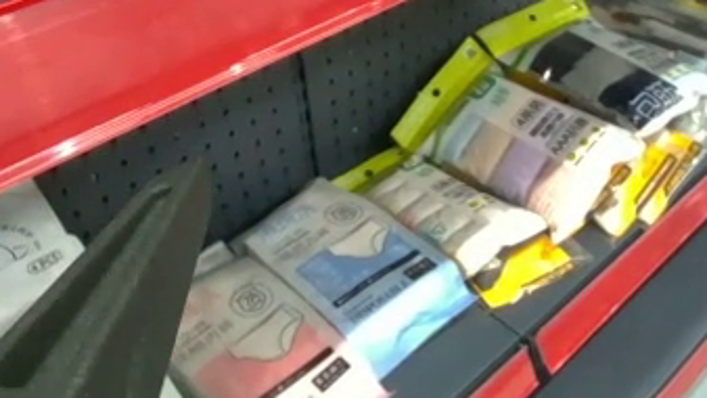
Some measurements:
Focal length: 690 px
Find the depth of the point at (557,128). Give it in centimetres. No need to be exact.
The depth of the point at (557,128) is 68 centimetres.
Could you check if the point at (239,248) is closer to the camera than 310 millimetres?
No
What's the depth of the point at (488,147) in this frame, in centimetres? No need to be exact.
The point at (488,147) is at a depth of 71 centimetres.
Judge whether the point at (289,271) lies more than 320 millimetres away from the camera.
Yes
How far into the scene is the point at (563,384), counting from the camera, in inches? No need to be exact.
The range from the camera to the point at (563,384) is 39 inches.
